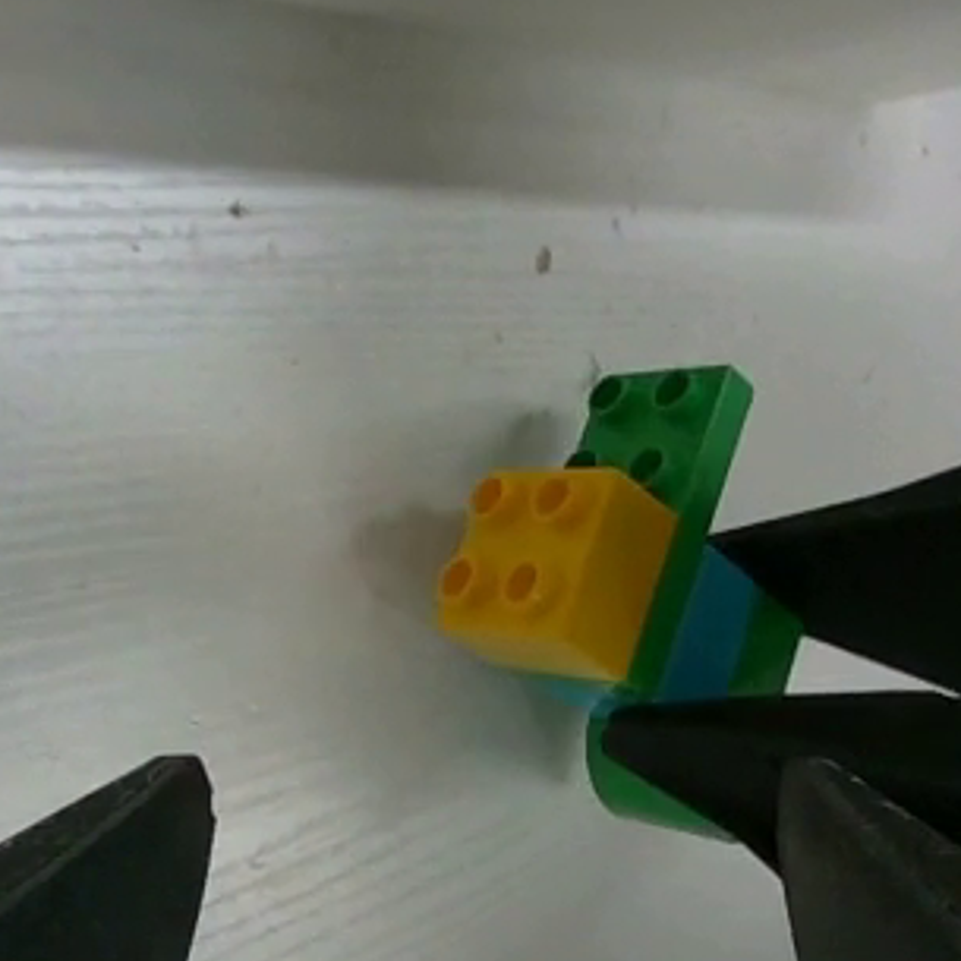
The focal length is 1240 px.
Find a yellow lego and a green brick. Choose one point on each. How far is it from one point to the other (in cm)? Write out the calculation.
Yellow lego: pixel (546, 584), depth ≈ 20.7 cm
Green brick: pixel (666, 426), depth ≈ 22.8 cm
Offset across the image ≈ 3.7 cm
Depth offset = 22.8 - 20.7 = 2.1 cm
Total distance = √(offset across the image² + depth offset²) = √(3.7² + 2.1²) = 4.3 cm
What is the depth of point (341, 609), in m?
0.22
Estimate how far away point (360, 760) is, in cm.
22.9
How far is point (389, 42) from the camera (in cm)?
22.2
